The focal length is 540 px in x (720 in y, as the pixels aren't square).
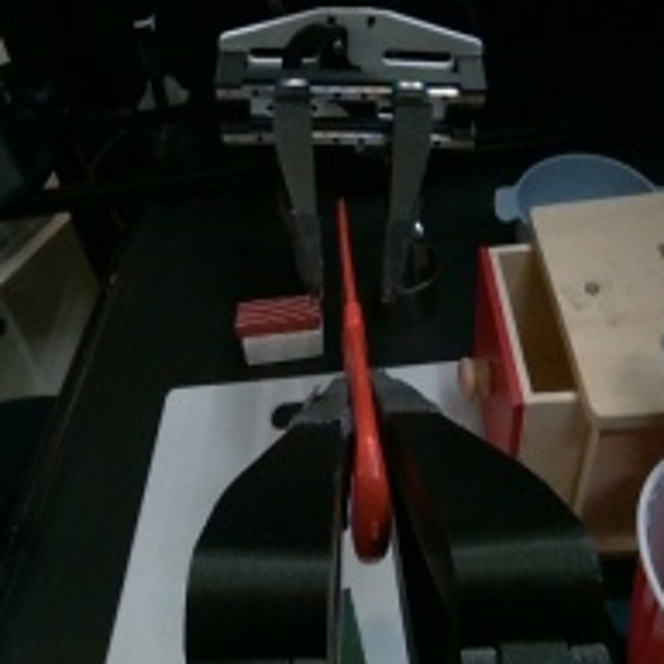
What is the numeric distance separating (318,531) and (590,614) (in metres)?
0.037

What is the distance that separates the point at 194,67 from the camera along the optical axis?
682 mm

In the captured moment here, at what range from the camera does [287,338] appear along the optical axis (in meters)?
0.464

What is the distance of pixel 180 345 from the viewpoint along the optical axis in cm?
49.6

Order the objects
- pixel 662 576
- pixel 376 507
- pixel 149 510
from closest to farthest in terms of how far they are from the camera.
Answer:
pixel 376 507 < pixel 662 576 < pixel 149 510

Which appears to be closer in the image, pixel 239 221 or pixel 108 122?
pixel 239 221

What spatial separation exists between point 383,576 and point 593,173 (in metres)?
0.334

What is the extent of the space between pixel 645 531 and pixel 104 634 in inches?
12.55

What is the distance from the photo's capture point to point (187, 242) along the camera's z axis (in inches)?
23.21

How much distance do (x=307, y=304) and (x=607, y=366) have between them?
245 millimetres

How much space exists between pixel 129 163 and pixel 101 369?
27.8cm

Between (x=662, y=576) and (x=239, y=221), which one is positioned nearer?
(x=662, y=576)

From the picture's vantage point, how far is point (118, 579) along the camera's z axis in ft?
1.210

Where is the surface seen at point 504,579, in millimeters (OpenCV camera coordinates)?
(23, 24, 70)

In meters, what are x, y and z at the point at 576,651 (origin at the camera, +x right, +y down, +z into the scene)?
(0.032, 0.031, 0.069)

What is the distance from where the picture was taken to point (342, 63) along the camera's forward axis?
27.0cm

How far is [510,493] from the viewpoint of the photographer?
0.267 feet

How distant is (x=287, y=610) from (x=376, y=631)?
290 millimetres

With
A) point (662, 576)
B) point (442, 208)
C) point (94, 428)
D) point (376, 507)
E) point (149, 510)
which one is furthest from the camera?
point (442, 208)

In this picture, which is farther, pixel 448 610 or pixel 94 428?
pixel 94 428

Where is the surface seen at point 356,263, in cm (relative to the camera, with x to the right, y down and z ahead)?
(2.4, -5.1, 53.6)

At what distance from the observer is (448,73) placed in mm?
268

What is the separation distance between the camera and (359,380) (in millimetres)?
131
